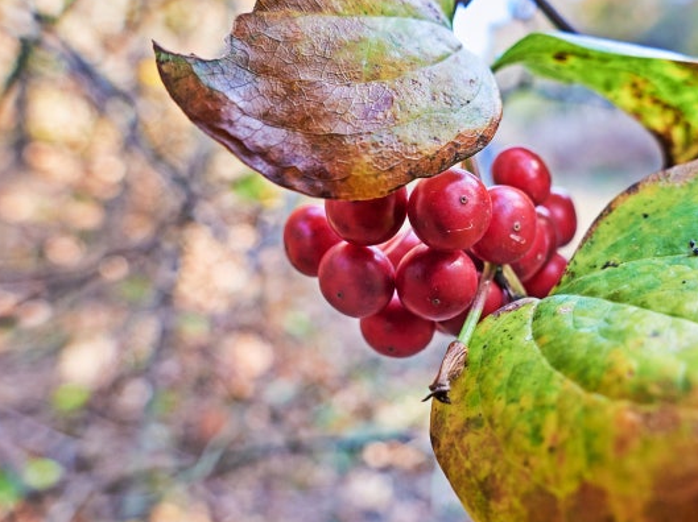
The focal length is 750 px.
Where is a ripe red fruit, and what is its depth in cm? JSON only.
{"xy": [368, 218], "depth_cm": 8.0}
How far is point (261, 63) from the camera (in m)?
0.068
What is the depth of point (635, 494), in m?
0.054
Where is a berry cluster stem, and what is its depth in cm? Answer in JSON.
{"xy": [478, 303], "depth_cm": 8.3}
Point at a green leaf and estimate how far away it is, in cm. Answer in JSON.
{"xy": [640, 86], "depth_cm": 10.0}
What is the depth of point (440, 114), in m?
0.068
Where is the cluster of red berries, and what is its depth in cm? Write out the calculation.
Pixel: (434, 248)
Edge pixels: (305, 274), (574, 211)
Span in the image = √((574 − 305)² + (274 − 211)²) = 276 px
True span ≈ 3.2 cm
Distance = focal length × true span / span in the image = 750 × 3.2 / 276 = 8.7 cm
